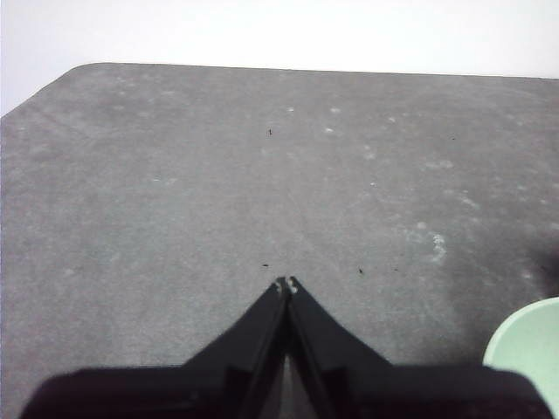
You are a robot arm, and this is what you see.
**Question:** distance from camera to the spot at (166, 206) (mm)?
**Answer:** approximately 371 millimetres

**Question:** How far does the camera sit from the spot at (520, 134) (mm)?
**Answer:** approximately 540 millimetres

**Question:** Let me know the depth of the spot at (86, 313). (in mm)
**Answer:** approximately 268 millimetres

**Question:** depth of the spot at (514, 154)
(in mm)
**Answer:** approximately 491 millimetres

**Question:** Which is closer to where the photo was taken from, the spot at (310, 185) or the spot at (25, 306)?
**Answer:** the spot at (25, 306)

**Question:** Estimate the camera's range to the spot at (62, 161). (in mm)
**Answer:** approximately 432 millimetres

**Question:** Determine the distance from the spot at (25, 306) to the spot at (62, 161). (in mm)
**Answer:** approximately 211 millimetres

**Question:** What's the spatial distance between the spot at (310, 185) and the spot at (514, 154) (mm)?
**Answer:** approximately 271 millimetres

